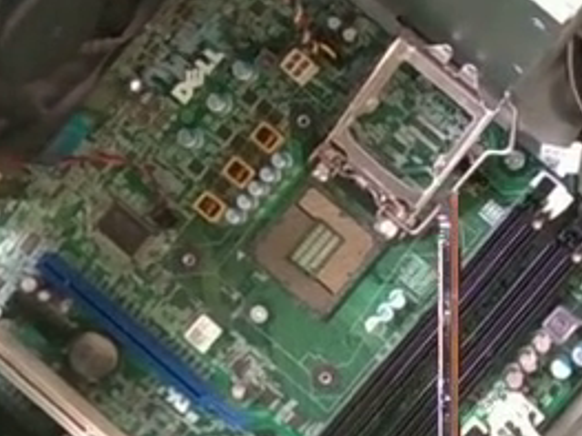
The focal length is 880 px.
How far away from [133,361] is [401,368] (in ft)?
0.37

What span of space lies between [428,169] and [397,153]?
1.4 centimetres

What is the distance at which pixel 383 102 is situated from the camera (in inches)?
14.03

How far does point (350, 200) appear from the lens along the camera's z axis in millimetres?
358

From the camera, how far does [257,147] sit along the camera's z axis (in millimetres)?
365

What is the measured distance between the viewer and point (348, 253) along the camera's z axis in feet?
1.17

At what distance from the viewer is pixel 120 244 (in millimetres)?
374

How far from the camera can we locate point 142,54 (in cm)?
37.5

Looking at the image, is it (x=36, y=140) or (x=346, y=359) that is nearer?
(x=36, y=140)

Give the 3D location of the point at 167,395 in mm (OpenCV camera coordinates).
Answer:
(-51, 75, 371)

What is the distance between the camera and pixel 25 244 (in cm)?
38.2

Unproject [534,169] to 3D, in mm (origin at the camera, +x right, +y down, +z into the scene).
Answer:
(98, -20, 345)

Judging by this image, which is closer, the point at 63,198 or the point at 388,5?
the point at 388,5

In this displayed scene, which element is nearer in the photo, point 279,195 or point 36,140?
point 36,140

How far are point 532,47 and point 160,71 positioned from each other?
177 mm

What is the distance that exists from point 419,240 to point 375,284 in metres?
0.03

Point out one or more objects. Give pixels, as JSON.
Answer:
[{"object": "ram", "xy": [445, 377]}]

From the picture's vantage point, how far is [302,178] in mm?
362
